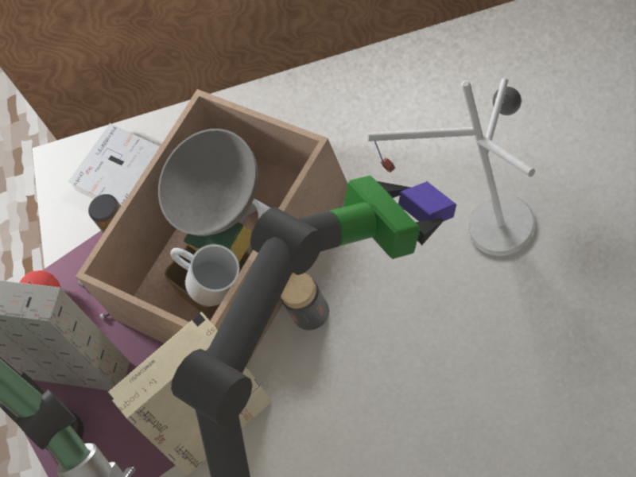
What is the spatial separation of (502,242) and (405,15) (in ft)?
2.01

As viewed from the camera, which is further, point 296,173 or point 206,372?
point 296,173

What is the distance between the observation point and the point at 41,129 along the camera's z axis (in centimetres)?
339.8

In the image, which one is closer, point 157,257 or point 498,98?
point 498,98

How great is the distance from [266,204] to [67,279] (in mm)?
373

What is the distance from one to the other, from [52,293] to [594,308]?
834mm

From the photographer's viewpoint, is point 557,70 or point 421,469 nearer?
point 421,469

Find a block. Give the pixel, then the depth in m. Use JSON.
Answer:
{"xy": [427, 203], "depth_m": 1.880}

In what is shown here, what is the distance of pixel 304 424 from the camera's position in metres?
2.14

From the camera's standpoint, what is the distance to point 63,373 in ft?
7.26

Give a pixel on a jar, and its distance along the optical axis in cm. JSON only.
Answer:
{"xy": [304, 302], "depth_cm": 212.7}

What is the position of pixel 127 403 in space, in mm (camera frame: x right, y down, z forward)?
(-271, 234, 1924)

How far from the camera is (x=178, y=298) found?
229.4 cm

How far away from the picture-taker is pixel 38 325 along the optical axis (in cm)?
201.8

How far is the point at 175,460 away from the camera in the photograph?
208.6 centimetres

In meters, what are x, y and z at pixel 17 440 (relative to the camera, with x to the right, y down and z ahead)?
(-0.669, 0.448, 3.010)

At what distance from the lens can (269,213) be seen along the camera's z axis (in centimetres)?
178.6

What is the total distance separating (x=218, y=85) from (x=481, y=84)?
58.3 centimetres

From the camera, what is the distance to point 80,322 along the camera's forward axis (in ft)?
6.84
